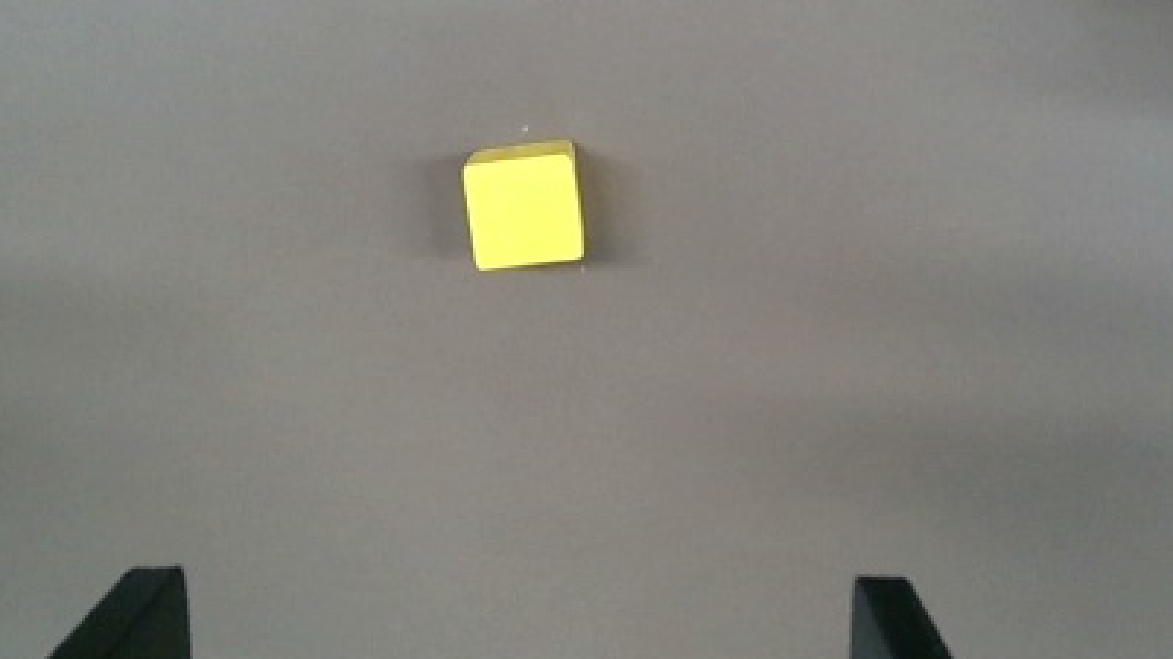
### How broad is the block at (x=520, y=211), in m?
0.054 m

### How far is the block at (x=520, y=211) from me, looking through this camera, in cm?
51.2 cm

